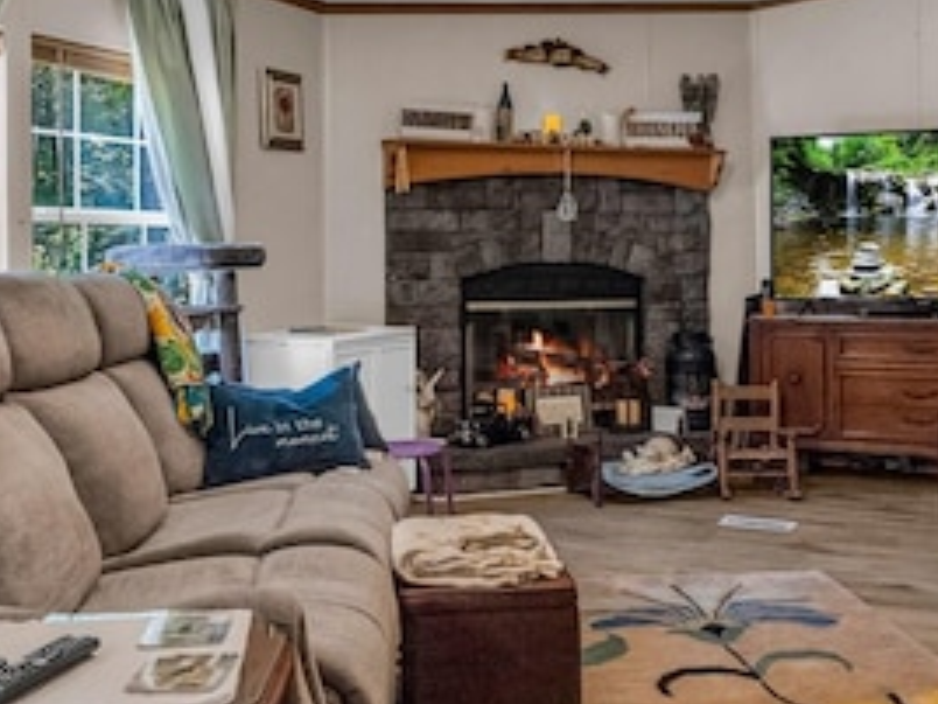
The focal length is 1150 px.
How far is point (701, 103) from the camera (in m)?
5.922
